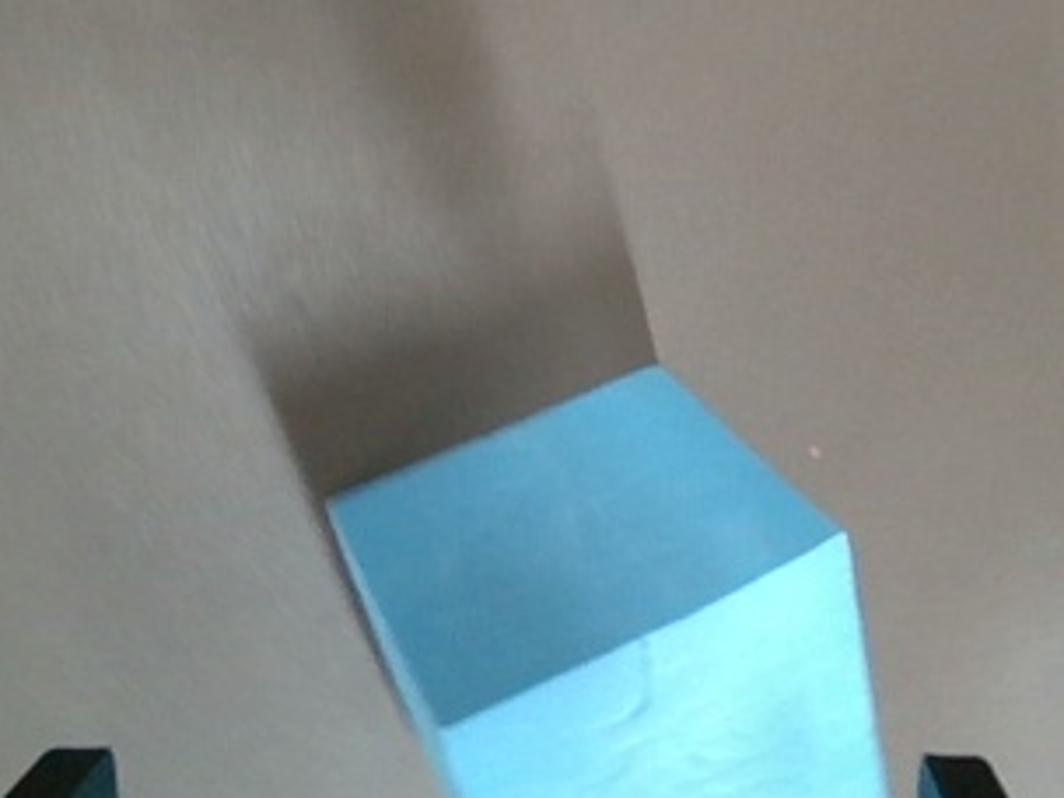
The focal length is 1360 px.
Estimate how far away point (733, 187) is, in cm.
22.8
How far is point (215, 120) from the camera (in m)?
0.19
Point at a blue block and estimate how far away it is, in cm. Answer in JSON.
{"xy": [610, 610], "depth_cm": 18.3}
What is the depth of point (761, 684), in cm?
18.9
